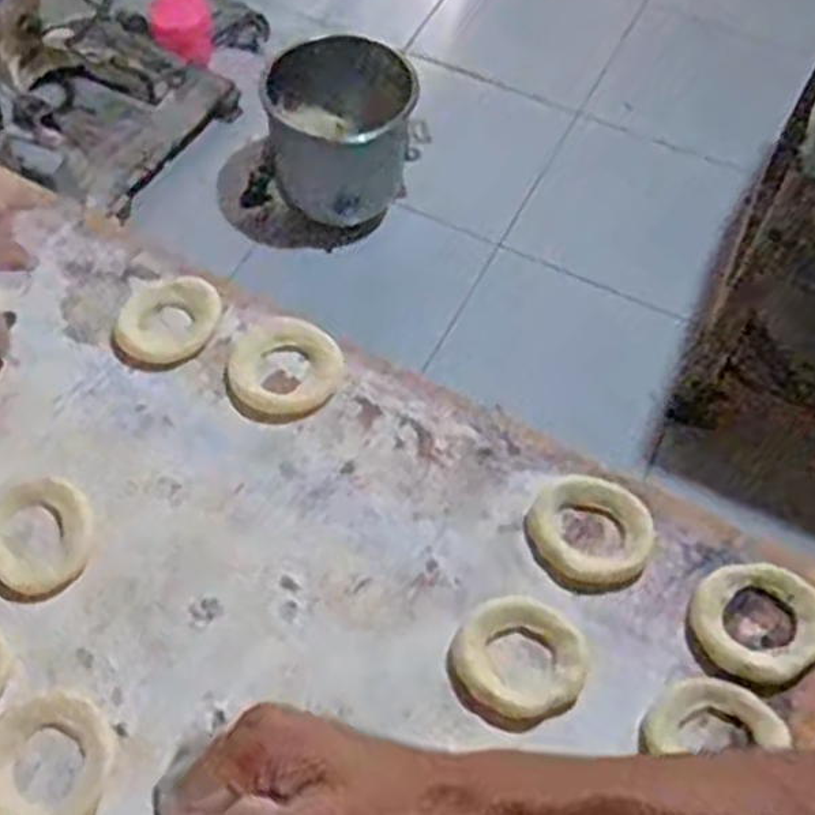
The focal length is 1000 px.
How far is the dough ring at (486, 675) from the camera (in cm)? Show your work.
Edge pixels: (446, 662), (588, 662)
Physical size ≈ 7.1 cm
Apparent size = 588 - 446 = 142 px
Distance from the camera = focal length · physical size / apparent size = 1000 · 7.1 / 142 = 50.0 cm
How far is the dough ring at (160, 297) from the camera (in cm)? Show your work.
Edge pixels: (115, 322), (218, 322)
Physical size ≈ 6.4 cm
Apparent size = 218 - 115 = 103 px
Distance from the camera = focal length · physical size / apparent size = 1000 · 6.4 / 103 = 62.1 cm
